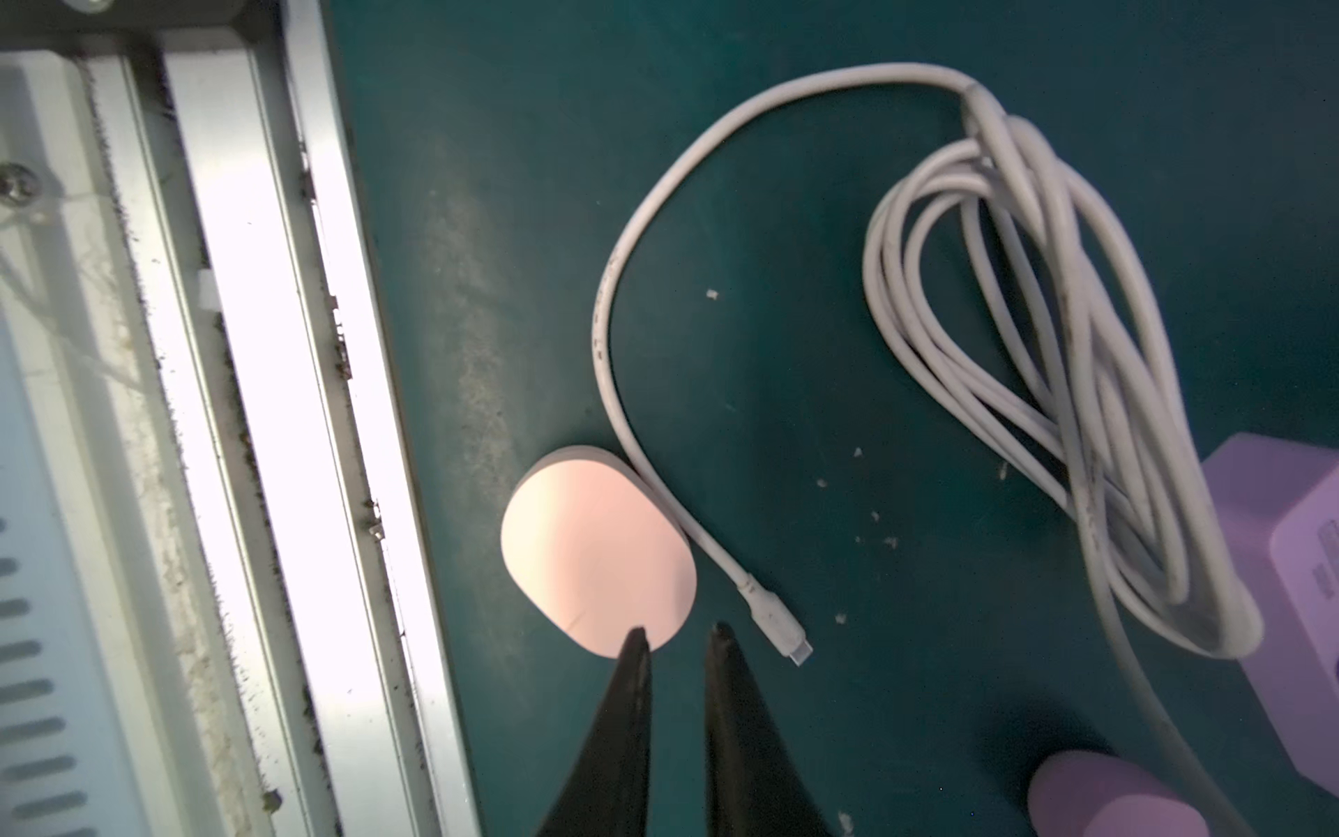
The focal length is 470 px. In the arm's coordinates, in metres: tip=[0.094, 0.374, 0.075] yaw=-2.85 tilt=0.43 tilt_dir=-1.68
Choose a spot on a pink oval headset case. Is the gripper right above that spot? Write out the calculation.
Pink oval headset case: at (595, 549)
Where the gripper would land: (664, 576)
Gap right in the image ≈ -0.020 m
Gap up in the image ≈ 0.008 m
Image right, in the arm's axes = (cos(yaw), sin(yaw)) = (cos(-2.85), sin(-2.85)) = (-0.958, -0.287)
Image up, in the arm's axes = (-sin(yaw), cos(yaw)) = (0.287, -0.958)
Move = gap right × image right + gap up × image up = -0.020 × (-0.958, -0.287) + 0.008 × (0.287, -0.958) = (0.021, -0.002) m
New position = tip + move = (0.094, 0.374) + (0.021, -0.002) = (0.115, 0.372) m
Distance to move = √(0.021² + (-0.002)²) = 0.021 m
Lined up (within 0.02 m)? 0.021 ≥ 0.02, so no
